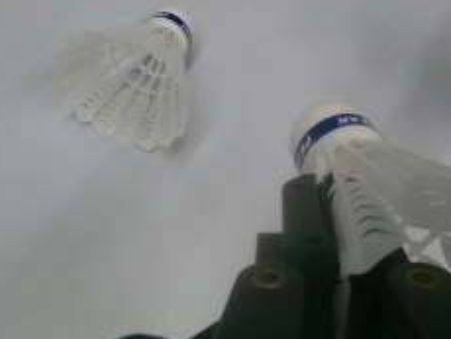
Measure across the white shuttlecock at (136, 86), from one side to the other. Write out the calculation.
Real size ~ 5.8 cm
Edge pixels: (76, 105), (182, 72)
Apparent size = sqrt((182 - 76)**2 + (105 - 72)**2) = 111 px
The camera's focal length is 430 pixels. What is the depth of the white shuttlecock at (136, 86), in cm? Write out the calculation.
Distance = focal length * real size / apparent size = 430 * 5.8 / 111 = 22.5 cm
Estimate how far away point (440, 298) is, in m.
0.07
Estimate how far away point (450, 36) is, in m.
0.33
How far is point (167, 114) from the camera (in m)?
0.23
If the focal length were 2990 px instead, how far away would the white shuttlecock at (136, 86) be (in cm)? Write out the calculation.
Distance = focal length * real size / apparent size = 2990 * 5.8 / 111 = 156.2 cm
